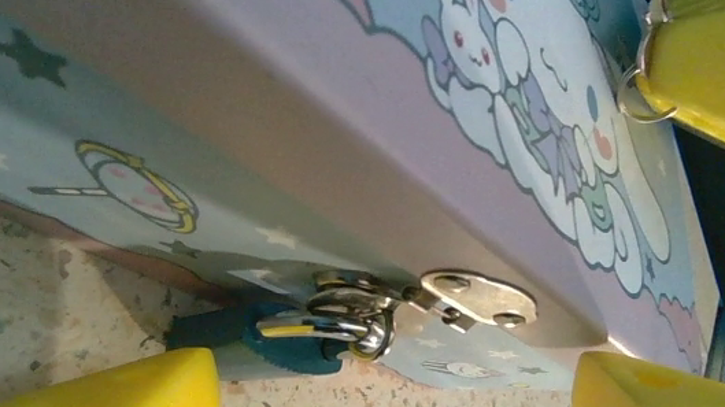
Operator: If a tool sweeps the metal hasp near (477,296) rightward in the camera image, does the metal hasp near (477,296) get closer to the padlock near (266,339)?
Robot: no
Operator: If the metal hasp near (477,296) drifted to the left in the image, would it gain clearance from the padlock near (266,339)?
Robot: no
